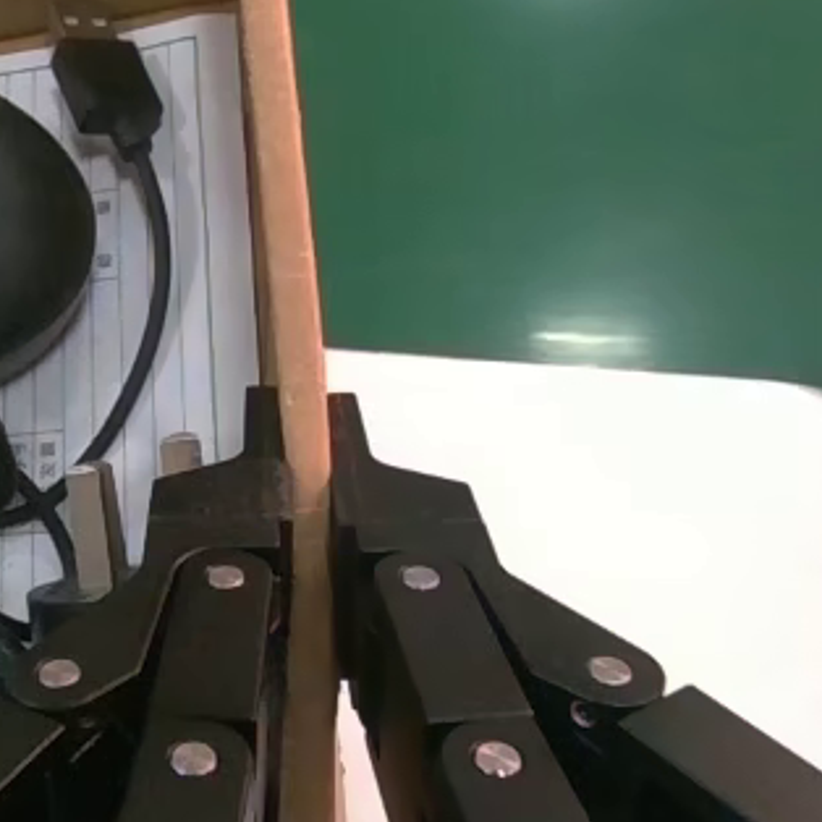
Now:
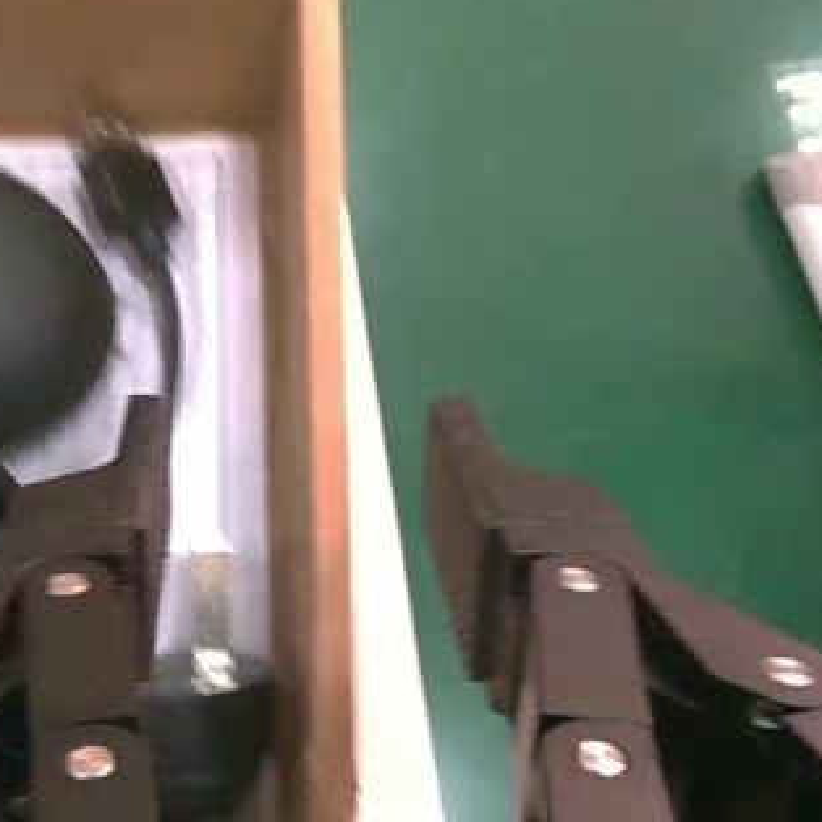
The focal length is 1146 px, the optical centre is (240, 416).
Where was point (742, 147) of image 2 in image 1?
out of view
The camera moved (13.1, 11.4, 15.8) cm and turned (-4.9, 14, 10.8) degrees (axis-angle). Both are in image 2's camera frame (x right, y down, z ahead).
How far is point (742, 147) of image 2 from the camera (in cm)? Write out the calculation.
Same point in image 1: out of view, so can't triangulate
Estimated depth ≈ 88.5 cm
